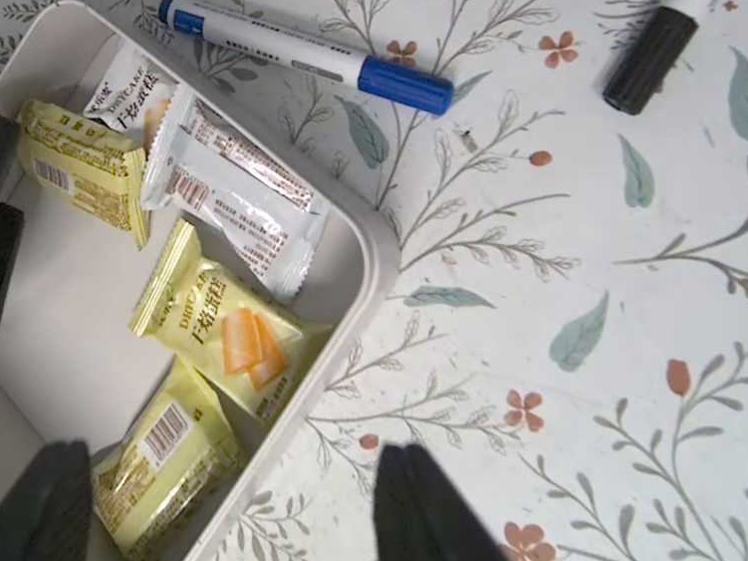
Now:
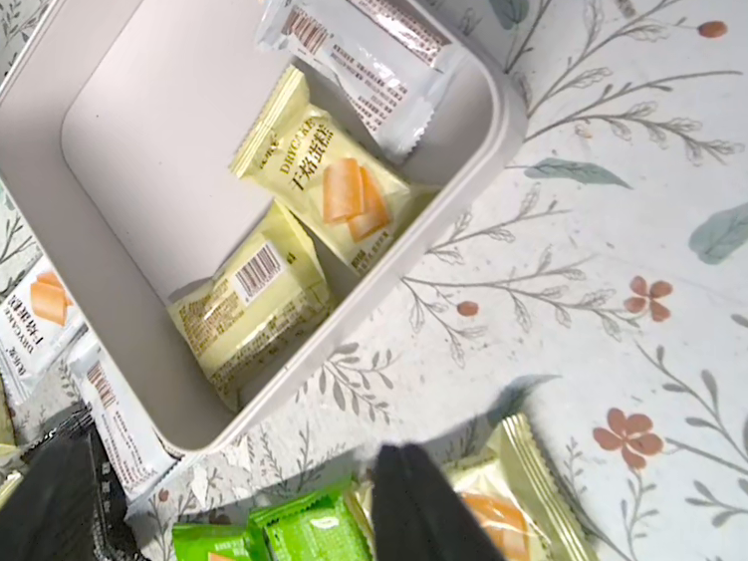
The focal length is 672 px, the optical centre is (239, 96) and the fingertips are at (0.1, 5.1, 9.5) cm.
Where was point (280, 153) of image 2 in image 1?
[178, 308]
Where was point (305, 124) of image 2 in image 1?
[199, 277]
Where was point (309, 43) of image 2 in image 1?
[192, 200]
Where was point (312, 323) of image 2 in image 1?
[225, 479]
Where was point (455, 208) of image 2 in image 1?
[349, 343]
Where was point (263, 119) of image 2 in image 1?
[159, 274]
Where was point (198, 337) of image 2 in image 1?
[111, 511]
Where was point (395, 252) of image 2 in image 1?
[300, 393]
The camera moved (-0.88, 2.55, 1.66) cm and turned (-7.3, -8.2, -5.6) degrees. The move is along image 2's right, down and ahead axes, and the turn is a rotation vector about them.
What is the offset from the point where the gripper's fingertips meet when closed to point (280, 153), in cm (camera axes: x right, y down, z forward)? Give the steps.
Same point in image 1: (178, 308)
Lens distortion: small, but non-square pixels can throw off triangulation
Estimated depth ≈ 29.1 cm
Right of the camera ≈ 1.8 cm
Down from the camera ≈ 2.3 cm
Offset = (right, down, depth) − fingertips = (1.8, 2.3, 29.1) − (0.1, 5.1, 9.5) = (1.7, -2.8, 19.6) cm
If I closed now, would that point be between the fingertips? no
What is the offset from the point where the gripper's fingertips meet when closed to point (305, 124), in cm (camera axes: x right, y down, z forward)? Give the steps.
Same point in image 1: (199, 277)
Lens distortion: small, but non-square pixels can throw off triangulation
Estimated depth ≈ 28.4 cm
Right of the camera = (x − centre x) × depth / focal length = (305 − 239) × 28.4 / 672 = 2.8 cm
Down from the camera = (y − centre y) × depth / focal length = (124 − 96) × 28.4 / 672 = 1.2 cm
Offset = (right, down, depth) − fingertips = (2.8, 1.2, 28.4) − (0.1, 5.1, 9.5) = (2.7, -3.9, 18.9) cm
If I closed now, would that point be between the fingertips? no
